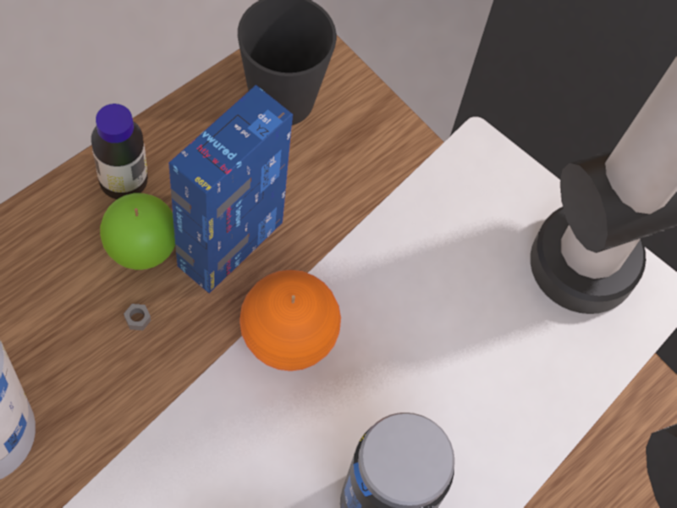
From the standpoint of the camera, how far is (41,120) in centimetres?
198.8

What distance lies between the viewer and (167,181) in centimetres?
108.7

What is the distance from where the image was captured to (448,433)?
3.302ft

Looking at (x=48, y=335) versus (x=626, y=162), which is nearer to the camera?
(x=626, y=162)

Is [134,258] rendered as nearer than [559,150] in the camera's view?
Yes

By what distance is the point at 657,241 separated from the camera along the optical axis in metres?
1.585

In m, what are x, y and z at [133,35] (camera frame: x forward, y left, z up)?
(2.075, 0.351, 0.374)

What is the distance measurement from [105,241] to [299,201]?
18.1 centimetres

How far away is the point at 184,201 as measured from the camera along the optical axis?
92.3cm

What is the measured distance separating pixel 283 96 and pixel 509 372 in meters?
0.308

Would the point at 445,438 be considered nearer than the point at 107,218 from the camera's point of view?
Yes

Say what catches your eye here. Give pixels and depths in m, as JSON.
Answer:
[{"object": "nut", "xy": [135, 310], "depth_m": 1.025}, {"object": "box", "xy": [230, 187], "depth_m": 0.912}]

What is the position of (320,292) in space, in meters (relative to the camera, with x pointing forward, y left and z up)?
(0.975, 0.015, -0.031)

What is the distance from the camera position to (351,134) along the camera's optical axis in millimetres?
1124

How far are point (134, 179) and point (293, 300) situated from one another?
7.75 inches

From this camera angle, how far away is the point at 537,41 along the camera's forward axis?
1.533 m

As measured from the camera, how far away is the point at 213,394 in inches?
39.53

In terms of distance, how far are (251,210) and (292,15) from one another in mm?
201
